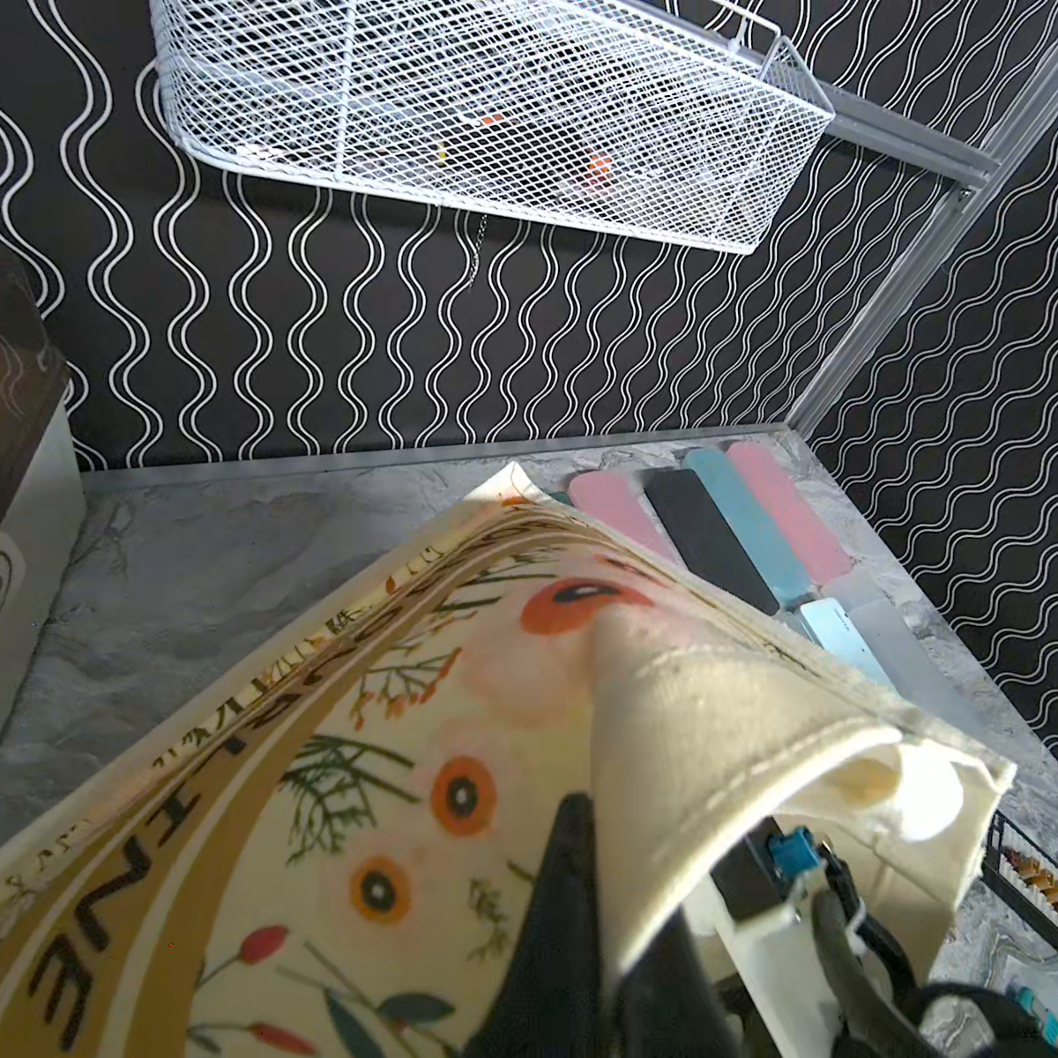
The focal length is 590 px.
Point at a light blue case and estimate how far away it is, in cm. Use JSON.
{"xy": [751, 523], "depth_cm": 73.6}
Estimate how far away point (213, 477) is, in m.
0.511
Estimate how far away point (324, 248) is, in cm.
45.7
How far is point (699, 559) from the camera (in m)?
0.665
